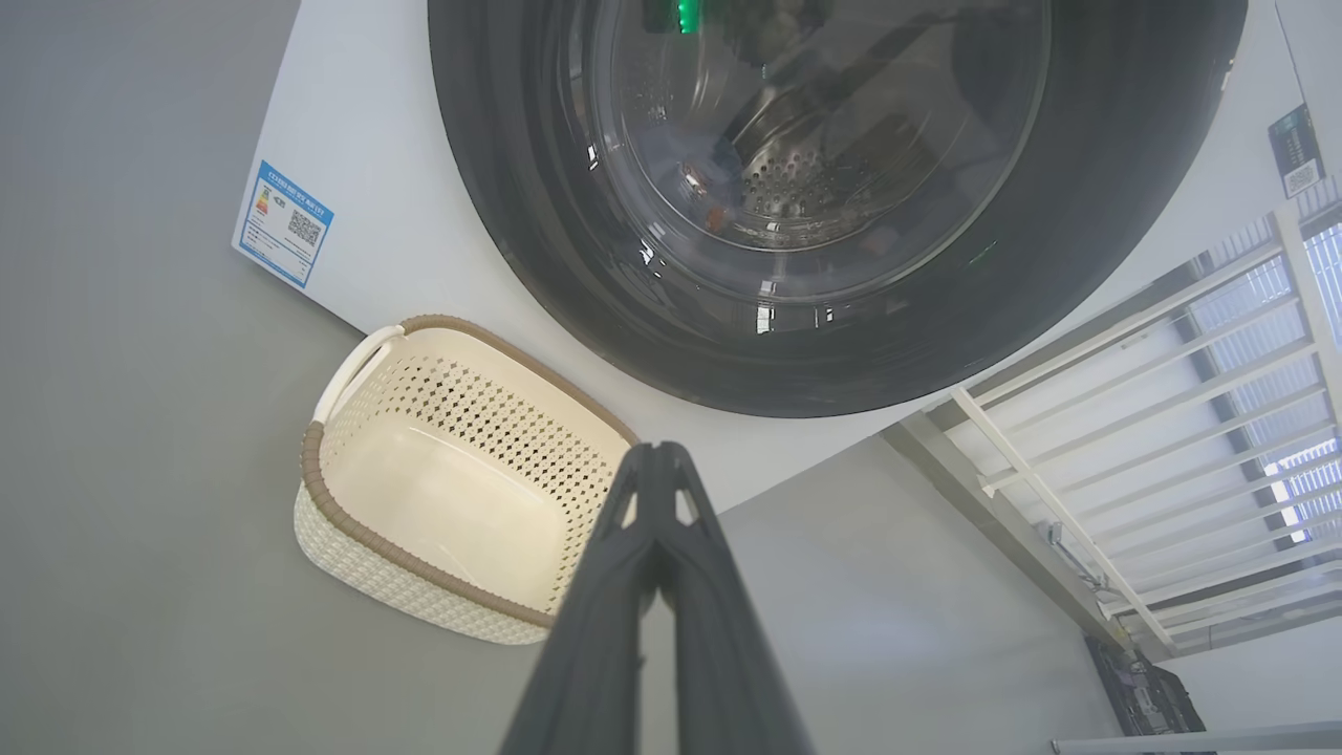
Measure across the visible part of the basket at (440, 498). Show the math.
Physical span ≈ 22.8 cm
Edges: (392, 605), (511, 347)
Span in the image = sqrt((511 - 392)^2 + (605 - 347)^2) = 284 px
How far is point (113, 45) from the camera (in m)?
0.494
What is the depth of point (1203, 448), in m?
1.393
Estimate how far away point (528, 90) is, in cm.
32.1
